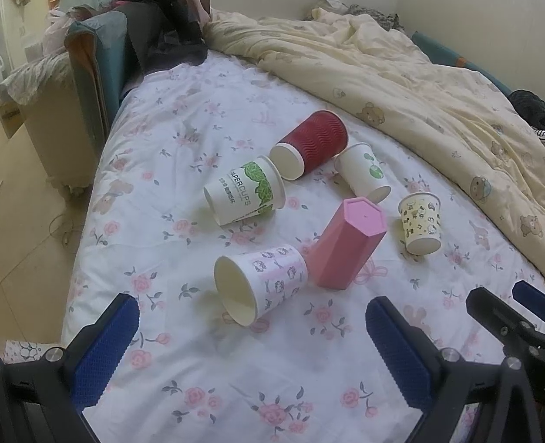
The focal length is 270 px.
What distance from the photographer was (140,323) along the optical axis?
0.221 meters

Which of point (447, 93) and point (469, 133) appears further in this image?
point (447, 93)

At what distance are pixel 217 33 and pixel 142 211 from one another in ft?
2.652

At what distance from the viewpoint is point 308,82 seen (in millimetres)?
616

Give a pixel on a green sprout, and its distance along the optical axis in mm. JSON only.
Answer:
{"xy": [363, 172], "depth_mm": 378}

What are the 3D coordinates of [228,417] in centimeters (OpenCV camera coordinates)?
(-3.4, 17.0, 18.4)

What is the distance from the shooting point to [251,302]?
8.95 inches

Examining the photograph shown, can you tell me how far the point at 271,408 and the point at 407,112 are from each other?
601 mm

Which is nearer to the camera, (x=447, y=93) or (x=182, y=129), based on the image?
(x=182, y=129)

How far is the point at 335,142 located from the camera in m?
0.416

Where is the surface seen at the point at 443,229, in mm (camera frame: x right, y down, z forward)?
(292, 14, 390)

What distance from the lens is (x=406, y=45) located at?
981mm

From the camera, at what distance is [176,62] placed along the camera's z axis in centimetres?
65.5

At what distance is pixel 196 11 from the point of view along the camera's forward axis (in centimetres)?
88.6

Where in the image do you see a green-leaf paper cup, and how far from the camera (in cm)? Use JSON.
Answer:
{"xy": [246, 192], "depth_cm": 30.2}

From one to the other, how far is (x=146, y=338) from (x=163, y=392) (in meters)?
0.055

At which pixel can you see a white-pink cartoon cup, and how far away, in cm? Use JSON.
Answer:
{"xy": [261, 281], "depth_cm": 22.2}

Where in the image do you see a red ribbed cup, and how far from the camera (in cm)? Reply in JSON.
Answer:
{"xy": [313, 144], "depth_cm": 39.0}

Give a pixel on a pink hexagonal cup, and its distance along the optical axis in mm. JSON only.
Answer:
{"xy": [348, 242], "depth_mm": 251}

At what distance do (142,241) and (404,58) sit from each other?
3.752 feet

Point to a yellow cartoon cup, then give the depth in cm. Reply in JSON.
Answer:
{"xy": [421, 222], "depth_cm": 33.1}

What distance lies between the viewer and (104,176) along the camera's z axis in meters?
0.343

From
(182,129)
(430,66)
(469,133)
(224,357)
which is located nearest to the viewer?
(224,357)
